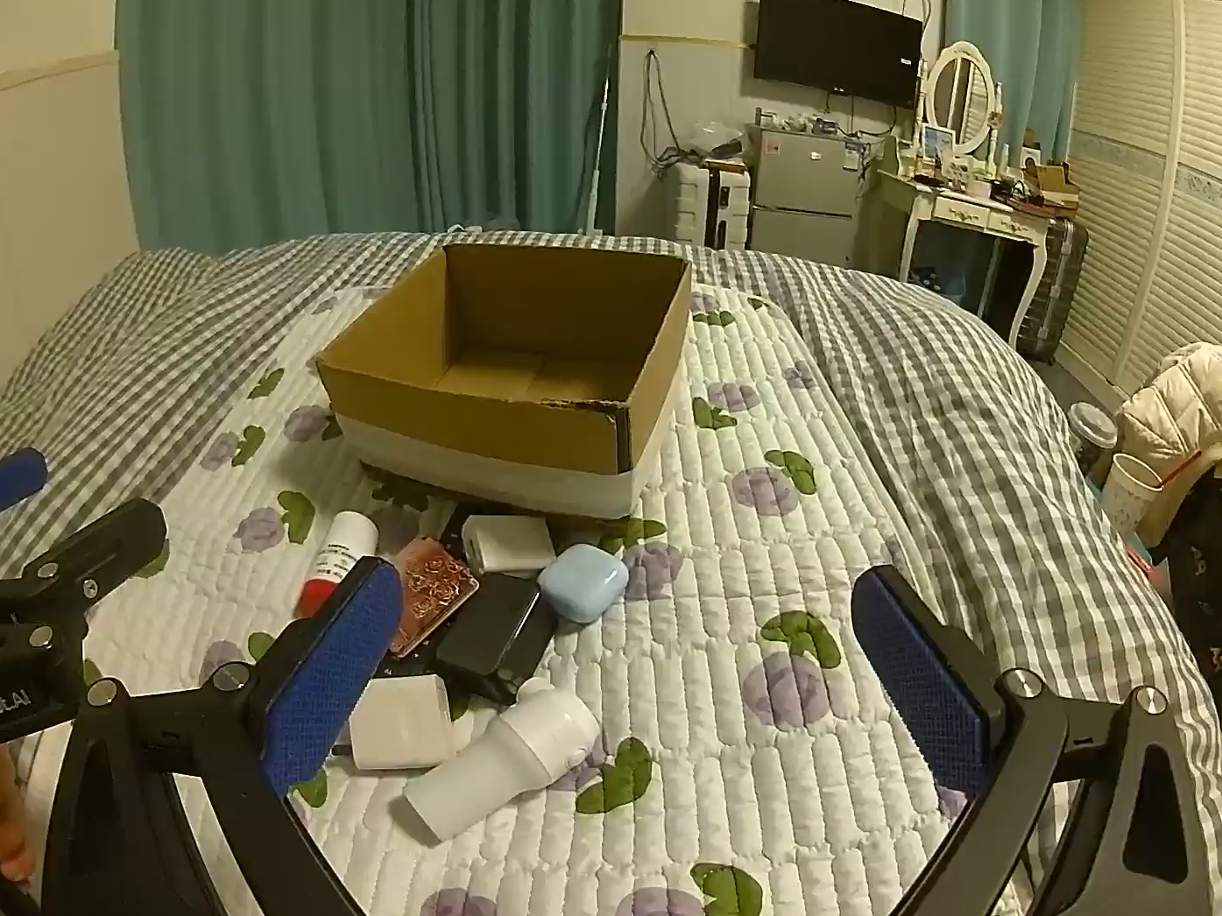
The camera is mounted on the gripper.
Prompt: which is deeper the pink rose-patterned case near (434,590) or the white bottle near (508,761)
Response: the pink rose-patterned case

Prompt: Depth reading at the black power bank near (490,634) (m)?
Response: approximately 0.264 meters

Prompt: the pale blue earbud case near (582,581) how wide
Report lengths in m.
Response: approximately 0.048 meters

